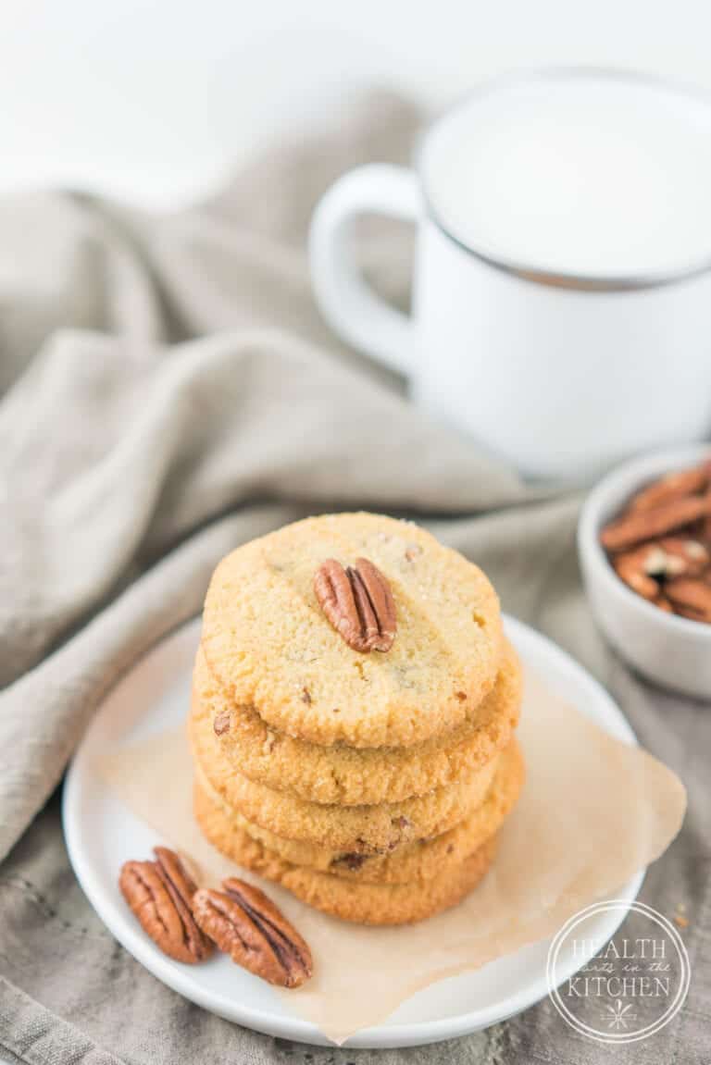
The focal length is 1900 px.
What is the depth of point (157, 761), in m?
0.472
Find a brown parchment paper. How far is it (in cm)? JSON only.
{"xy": [515, 900], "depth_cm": 44.6}
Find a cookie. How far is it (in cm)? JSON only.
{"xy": [407, 853], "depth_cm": 43.3}
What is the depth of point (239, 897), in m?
0.438
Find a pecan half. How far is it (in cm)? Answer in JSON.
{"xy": [254, 932], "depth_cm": 42.7}
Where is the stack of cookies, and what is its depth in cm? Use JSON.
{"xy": [356, 718], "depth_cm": 40.4}
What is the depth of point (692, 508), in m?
0.528
